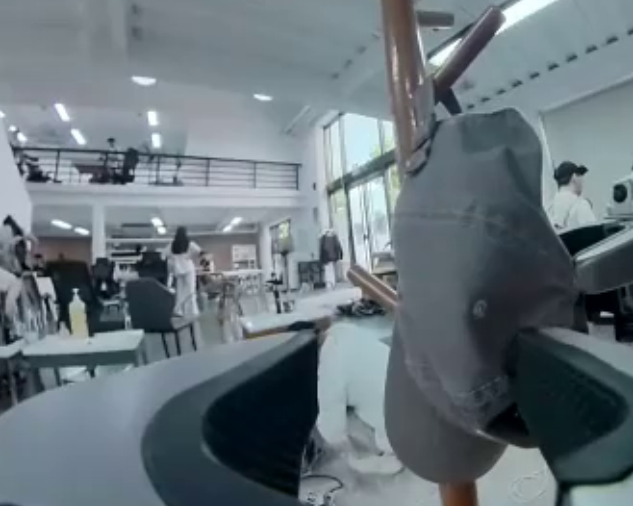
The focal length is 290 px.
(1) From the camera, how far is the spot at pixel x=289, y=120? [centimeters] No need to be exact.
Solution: 526 cm
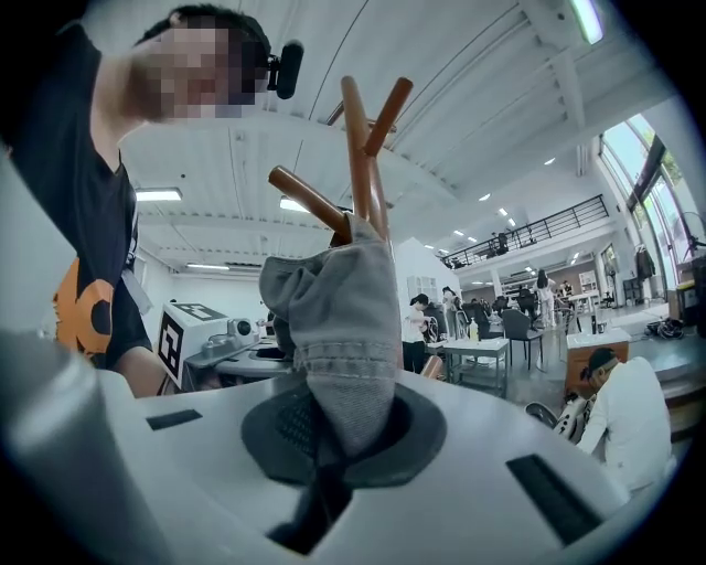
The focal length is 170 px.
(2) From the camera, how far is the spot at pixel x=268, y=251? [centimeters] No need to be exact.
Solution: 387 cm
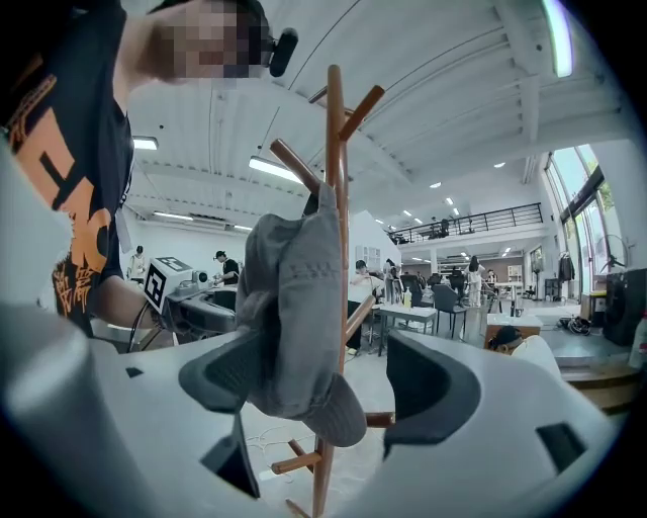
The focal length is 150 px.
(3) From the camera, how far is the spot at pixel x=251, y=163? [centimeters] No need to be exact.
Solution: 166 cm
